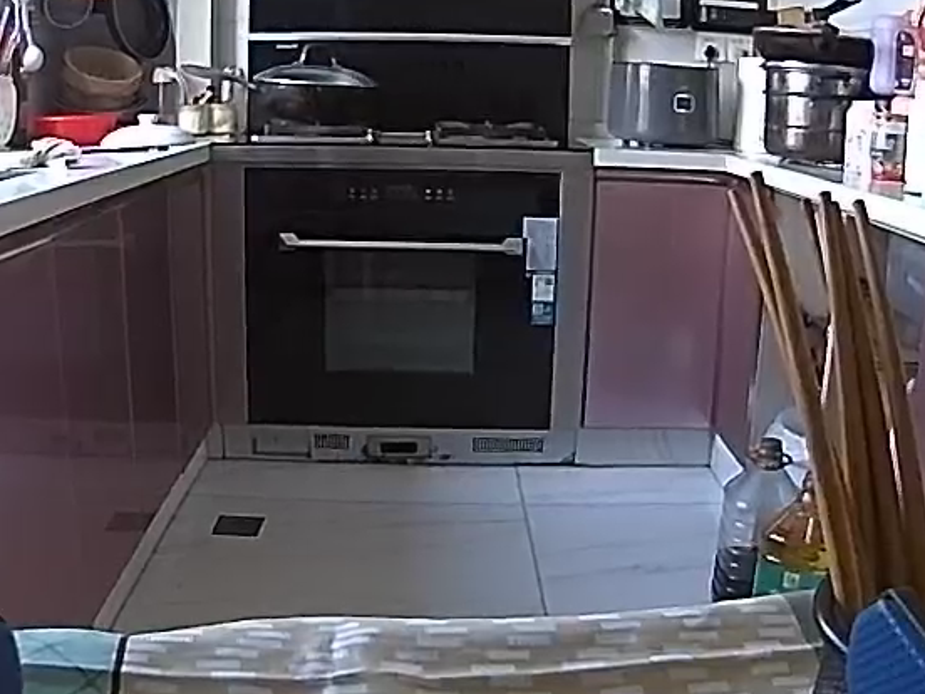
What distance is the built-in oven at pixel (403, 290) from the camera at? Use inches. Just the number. 97.4
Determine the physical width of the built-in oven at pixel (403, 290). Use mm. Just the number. 867
